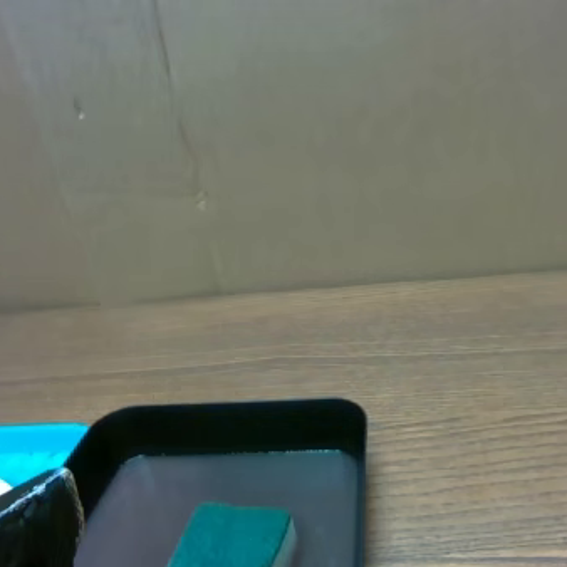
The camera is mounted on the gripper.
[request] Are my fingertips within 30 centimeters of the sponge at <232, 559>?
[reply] Yes
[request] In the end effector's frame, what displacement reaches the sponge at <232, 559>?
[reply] 5.3 centimeters to the left, then 15.9 centimeters down, then 12.0 centimeters forward
